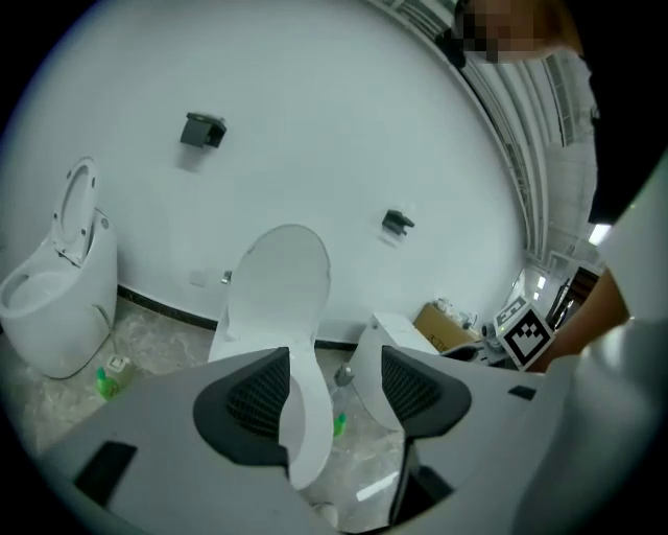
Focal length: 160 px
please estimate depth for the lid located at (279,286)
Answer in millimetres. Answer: 541 millimetres
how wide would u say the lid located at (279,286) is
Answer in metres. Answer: 0.347 metres
